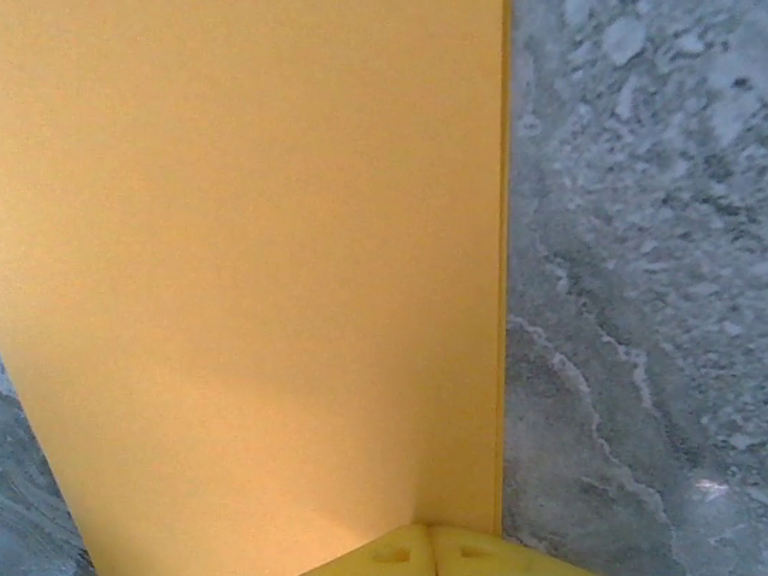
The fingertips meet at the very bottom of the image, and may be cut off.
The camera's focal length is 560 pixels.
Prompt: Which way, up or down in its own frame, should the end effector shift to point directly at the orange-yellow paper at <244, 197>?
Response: Up

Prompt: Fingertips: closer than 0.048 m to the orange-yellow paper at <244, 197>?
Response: No

